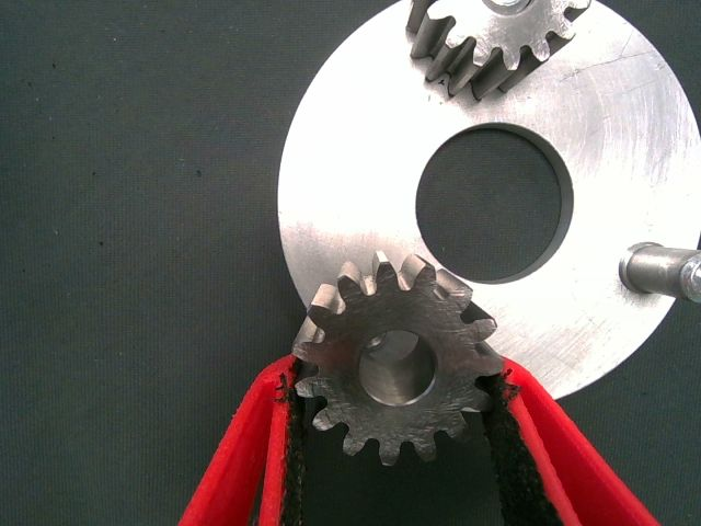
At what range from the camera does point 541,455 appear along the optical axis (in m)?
0.068

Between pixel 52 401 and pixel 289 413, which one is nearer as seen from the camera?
pixel 289 413

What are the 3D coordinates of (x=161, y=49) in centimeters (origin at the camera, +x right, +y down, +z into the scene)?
(-6.0, -6.9, 13.0)

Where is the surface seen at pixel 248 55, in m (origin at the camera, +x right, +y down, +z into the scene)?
(-0.033, -0.067, 0.131)

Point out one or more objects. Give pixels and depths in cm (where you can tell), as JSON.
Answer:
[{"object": "silver disc", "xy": [329, 207], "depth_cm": 13.1}, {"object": "gear", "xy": [395, 356]}]

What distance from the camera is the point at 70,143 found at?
13.3 centimetres

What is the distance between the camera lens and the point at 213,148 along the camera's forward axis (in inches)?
5.26

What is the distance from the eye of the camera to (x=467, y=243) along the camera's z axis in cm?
13.8

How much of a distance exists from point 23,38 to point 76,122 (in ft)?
0.094

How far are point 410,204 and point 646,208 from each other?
75mm

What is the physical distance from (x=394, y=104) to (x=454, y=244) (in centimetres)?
4.8

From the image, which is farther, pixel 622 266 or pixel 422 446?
pixel 622 266

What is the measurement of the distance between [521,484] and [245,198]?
10.8cm

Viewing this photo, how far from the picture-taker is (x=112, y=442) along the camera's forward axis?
0.144m

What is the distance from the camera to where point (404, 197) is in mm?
132

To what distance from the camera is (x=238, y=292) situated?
0.139m

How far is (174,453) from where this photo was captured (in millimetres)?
145

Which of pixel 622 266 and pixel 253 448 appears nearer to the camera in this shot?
pixel 253 448
